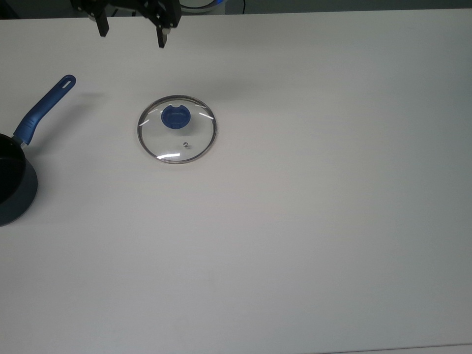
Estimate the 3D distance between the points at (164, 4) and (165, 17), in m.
0.035
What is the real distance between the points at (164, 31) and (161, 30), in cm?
0.4
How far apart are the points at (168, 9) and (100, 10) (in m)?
0.106
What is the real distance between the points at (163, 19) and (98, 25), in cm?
10.5
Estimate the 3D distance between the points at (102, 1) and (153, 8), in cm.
6.9
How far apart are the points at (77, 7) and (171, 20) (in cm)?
14.1
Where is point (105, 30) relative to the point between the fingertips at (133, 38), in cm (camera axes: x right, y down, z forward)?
-4.2, -1.1, -0.1
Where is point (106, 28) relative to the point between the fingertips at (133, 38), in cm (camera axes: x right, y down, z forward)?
-4.1, -1.5, 0.0
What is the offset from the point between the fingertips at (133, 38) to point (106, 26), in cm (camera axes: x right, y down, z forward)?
-4.0, -1.7, -0.2
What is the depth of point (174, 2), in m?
0.599
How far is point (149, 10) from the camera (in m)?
0.605
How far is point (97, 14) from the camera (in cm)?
63.2
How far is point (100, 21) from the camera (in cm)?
64.4
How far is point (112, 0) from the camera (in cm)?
60.4
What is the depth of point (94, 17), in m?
0.643
